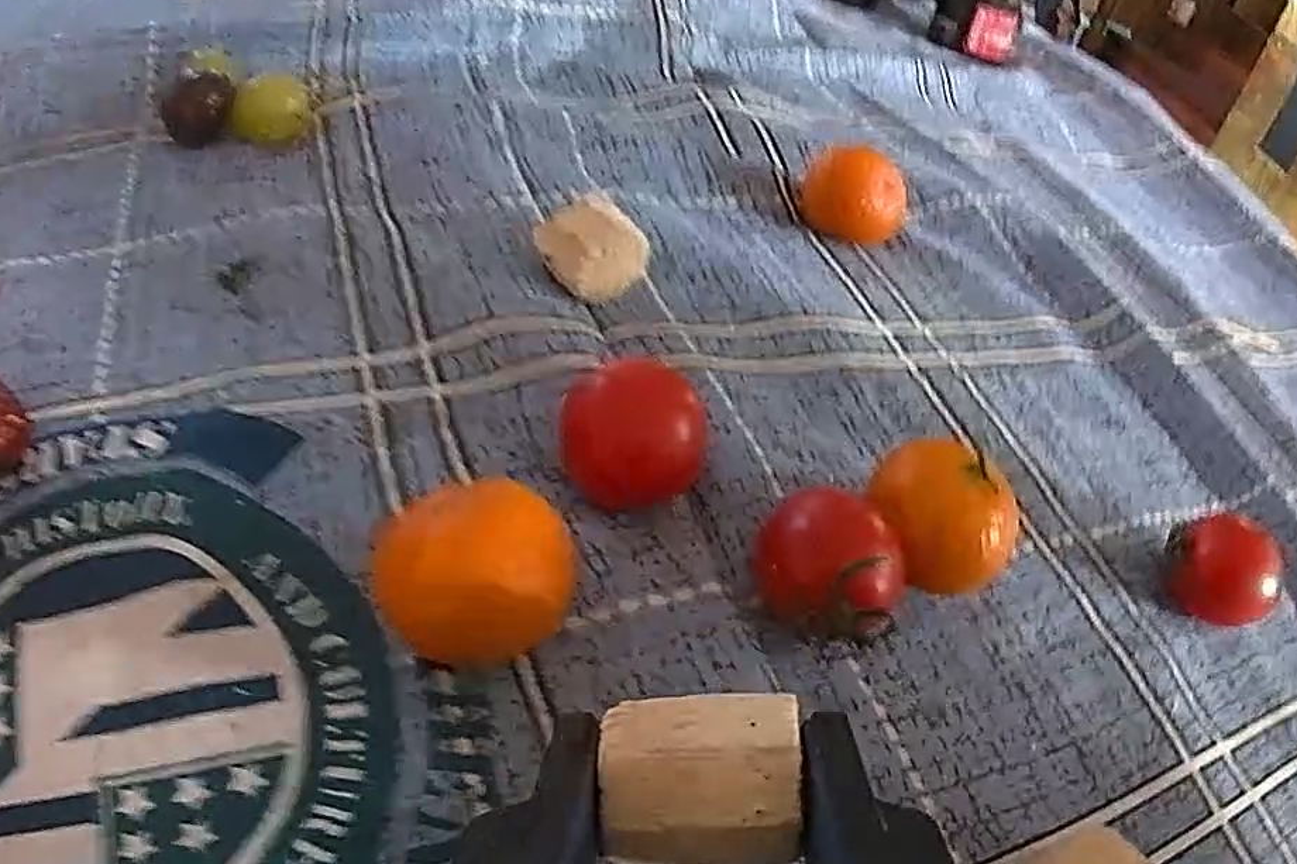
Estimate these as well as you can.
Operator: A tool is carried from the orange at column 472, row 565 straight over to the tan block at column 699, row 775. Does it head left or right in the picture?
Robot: Right.
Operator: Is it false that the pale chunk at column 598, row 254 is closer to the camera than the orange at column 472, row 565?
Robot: Yes.
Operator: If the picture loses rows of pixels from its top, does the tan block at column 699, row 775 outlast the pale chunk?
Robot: Yes.
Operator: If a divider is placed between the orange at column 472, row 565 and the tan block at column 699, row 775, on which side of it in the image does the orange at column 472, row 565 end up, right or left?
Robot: Left.
